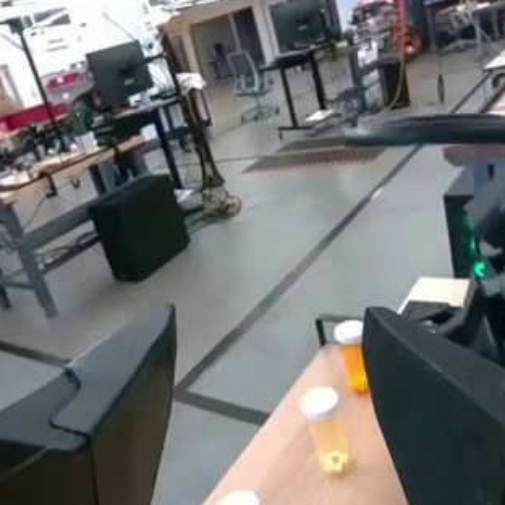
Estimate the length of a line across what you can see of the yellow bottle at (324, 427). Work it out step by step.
Actual size ≈ 6.8 cm
Opposite edges: (317, 387), (333, 475)
Size in pixels = √((333 - 317)² + (475 - 387)²) = 89 px
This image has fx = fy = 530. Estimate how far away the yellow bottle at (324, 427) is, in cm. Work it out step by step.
Distance = focal length · actual size / size in pixels = 530 · 6.8 / 89 = 40.5 cm
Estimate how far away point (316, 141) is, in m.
5.39
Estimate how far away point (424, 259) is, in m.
2.70
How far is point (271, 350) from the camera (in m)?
2.34
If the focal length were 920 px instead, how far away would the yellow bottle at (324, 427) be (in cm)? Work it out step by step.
Distance = focal length · actual size / size in pixels = 920 · 6.8 / 89 = 70.3 cm
